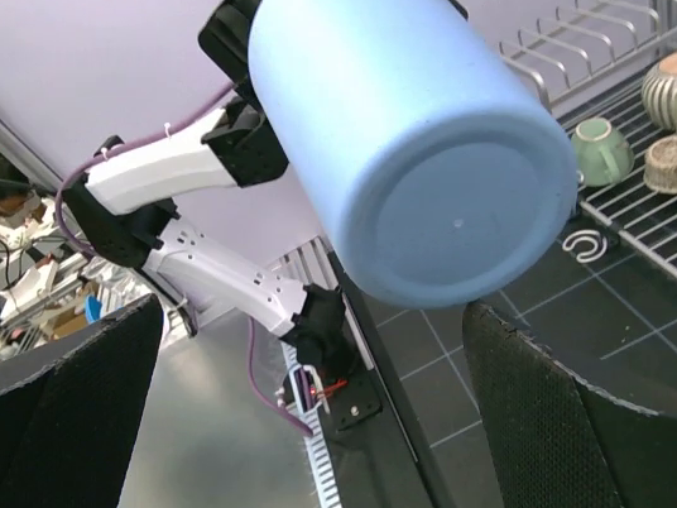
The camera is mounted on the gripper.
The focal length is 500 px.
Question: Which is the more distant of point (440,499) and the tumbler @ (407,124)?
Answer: Point (440,499)

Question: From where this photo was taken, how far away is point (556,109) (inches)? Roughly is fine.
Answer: 35 inches

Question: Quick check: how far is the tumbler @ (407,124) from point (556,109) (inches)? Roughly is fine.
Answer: 35 inches

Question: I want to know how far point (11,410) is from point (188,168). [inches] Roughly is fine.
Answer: 15 inches

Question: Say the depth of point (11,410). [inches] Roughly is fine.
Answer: 3 inches

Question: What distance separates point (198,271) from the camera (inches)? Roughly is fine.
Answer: 23 inches

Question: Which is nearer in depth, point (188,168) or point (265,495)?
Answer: Point (188,168)

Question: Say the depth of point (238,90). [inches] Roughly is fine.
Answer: 15 inches

